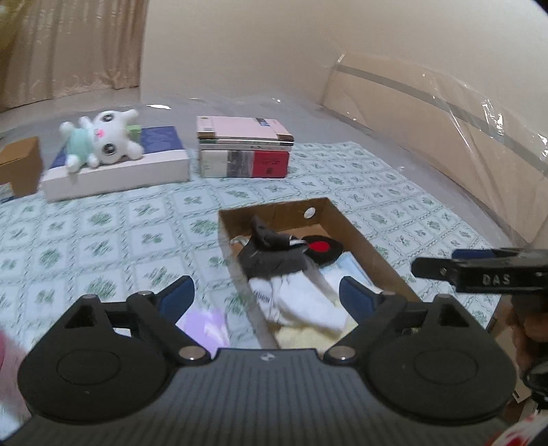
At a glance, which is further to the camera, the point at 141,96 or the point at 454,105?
the point at 141,96

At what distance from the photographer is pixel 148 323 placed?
0.234ft

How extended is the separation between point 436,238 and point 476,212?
1.430 feet

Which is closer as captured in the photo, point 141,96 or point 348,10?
point 141,96

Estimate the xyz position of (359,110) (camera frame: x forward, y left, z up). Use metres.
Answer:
(1.422, -0.569, 0.662)

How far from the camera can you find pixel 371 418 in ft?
0.118

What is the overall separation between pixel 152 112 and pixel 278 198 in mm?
801

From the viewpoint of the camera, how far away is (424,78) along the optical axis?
39.93 inches

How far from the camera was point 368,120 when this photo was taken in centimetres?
137.7

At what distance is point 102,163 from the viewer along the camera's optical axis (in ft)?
1.529

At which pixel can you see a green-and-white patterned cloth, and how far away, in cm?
(113, 223), 41.9 cm

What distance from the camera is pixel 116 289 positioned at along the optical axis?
315 mm

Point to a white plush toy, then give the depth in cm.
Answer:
(102, 144), 44.0 cm

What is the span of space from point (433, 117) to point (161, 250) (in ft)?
4.304

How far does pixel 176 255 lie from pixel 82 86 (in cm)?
195.8

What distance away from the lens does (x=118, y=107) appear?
1.057 m

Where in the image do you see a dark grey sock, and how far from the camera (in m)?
(270, 257), 0.335 m

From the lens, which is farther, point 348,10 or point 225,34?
point 348,10

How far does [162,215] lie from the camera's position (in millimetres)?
461

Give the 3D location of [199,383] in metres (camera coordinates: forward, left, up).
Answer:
(0.048, 0.015, -0.038)
